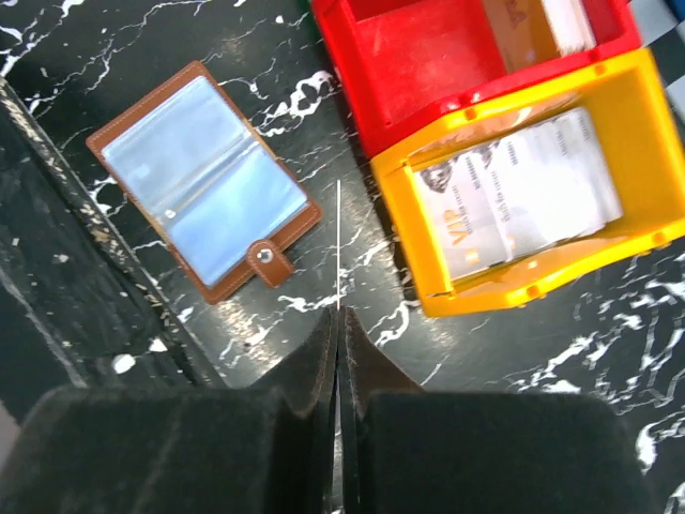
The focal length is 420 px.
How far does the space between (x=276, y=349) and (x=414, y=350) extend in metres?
0.106

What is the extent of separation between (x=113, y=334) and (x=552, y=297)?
34.2cm

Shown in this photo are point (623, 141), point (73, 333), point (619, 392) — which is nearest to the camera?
point (623, 141)

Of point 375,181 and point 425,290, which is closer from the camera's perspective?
point 425,290

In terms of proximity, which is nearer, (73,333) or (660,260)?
(73,333)

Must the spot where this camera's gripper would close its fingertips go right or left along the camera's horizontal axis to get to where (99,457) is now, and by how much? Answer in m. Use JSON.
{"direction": "left", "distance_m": 0.016}

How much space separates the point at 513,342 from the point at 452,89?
20.5cm

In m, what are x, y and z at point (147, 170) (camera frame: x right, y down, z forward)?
(-0.144, -0.066, 0.306)

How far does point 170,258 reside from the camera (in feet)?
1.036

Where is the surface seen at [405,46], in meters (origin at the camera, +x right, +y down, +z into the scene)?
(0.049, -0.168, 0.327)

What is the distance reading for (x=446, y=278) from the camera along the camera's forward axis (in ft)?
0.928

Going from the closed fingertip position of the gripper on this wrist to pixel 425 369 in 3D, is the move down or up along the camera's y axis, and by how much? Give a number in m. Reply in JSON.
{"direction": "down", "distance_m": 0.065}

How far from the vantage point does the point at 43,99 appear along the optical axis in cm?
31.2

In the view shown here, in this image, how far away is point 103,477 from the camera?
29 millimetres

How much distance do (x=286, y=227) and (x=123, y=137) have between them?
0.460 ft

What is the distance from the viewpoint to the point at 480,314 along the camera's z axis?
0.330 meters

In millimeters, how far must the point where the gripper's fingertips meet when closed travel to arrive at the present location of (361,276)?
176

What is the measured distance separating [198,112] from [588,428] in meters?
0.329

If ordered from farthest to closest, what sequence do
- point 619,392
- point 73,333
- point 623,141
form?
point 619,392, point 73,333, point 623,141

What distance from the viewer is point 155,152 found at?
307mm

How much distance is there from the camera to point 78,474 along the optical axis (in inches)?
1.16

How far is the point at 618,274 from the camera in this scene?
0.338m

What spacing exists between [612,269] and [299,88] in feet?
0.951

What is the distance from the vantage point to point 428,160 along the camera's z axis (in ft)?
1.044

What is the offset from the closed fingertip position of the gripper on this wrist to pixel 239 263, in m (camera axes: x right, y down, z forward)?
(-0.071, -0.018, 0.145)

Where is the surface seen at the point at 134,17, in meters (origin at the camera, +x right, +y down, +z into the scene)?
(-0.160, -0.187, 0.318)
